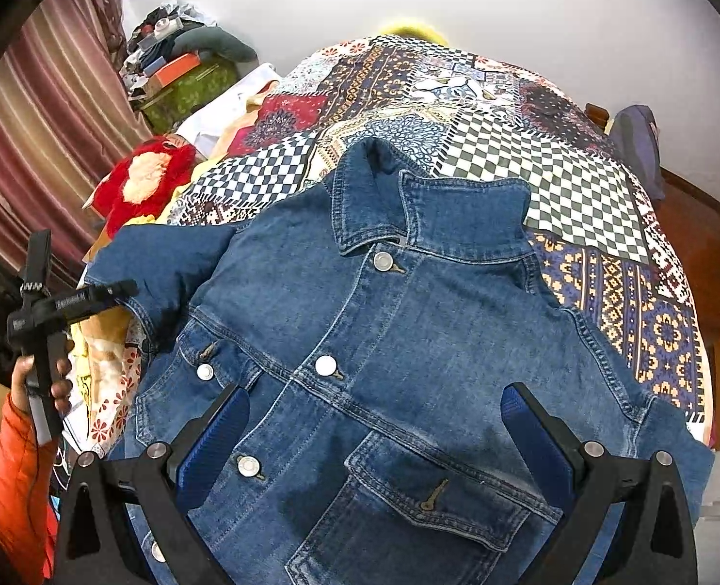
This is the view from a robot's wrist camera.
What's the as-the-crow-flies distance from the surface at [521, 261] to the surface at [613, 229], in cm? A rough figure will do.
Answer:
17
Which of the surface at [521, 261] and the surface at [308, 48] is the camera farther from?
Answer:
surface at [308, 48]
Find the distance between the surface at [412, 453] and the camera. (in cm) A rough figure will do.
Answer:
19
